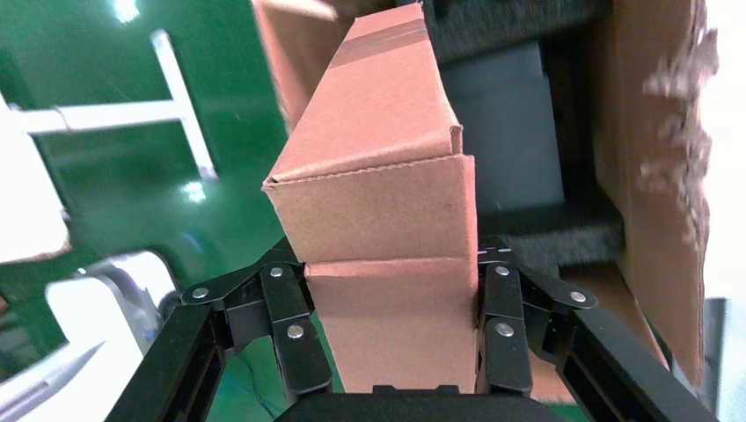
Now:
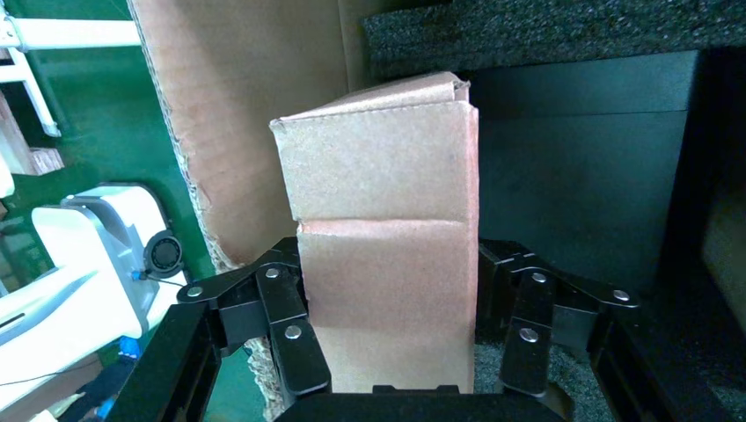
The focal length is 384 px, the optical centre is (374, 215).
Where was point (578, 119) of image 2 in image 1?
[488, 97]
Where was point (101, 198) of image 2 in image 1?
[114, 265]
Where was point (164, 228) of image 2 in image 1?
[173, 288]
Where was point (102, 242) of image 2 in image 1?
[119, 305]
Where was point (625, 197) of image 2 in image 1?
[528, 141]
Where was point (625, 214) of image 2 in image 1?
[531, 152]
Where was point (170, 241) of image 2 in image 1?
[179, 300]
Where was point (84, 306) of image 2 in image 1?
[102, 371]
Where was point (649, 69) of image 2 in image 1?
[519, 61]
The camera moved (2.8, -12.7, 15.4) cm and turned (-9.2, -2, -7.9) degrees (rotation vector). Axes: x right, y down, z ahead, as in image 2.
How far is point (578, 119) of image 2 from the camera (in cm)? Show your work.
Same point in image 1: (488, 97)
Lens distortion: small
With the camera's turn undone = (488, 97) rotated by (9.2, 2, 7.9) degrees = (531, 43)
Parallax in y = 43 − 119 = -76 px
Pixels from centre = 43 − 215 = -172 px
Depth = (focal length × move down − pixels from centre × move ahead) / parallax = (384 × (-12.7) − (-172) × 15.4) / (-76) = (-4876.8 − (-2648.8)) / (-76) = -2228 / (-76) = 29.3 cm
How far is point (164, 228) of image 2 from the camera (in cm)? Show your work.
Same point in image 1: (173, 288)
Lens distortion: small
With the camera's turn undone = (173, 288) rotated by (9.2, 2, 7.9) degrees = (188, 199)
Parallax in y = 199 − 228 = -29 px
Pixels from centre = 199 − 215 = -16 px
Depth = (focal length × move down − pixels from centre × move ahead) / parallax = (384 × (-12.7) − (-16) × 15.4) / (-29) = (-4876.8 − (-246.4)) / (-29) = -4630.4 / (-29) = 159.7 cm
